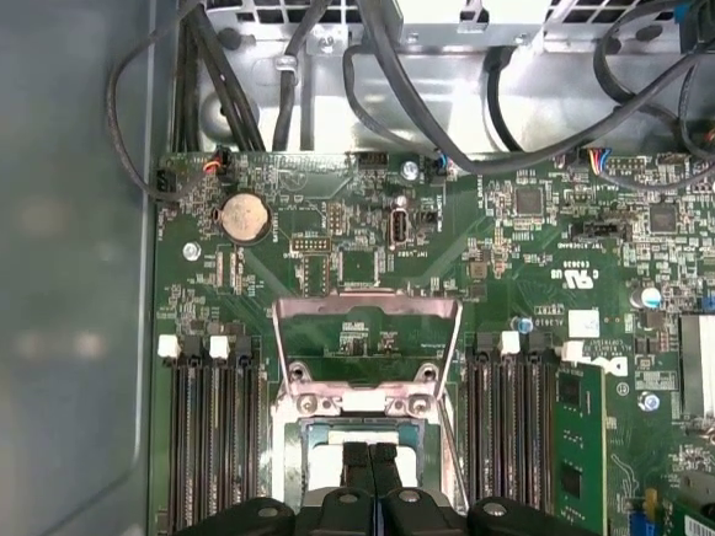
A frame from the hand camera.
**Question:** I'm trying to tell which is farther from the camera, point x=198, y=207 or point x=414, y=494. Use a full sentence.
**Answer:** Of point x=198, y=207 and point x=414, y=494, the camera is farther from point x=198, y=207.

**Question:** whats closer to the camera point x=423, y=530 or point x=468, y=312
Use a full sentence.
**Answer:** Out of point x=423, y=530 and point x=468, y=312, closest to the camera is point x=423, y=530.

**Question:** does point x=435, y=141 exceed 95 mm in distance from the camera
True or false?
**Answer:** True.

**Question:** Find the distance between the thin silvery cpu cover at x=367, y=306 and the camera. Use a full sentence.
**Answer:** The camera's distance to the thin silvery cpu cover at x=367, y=306 comes out to 204 mm.

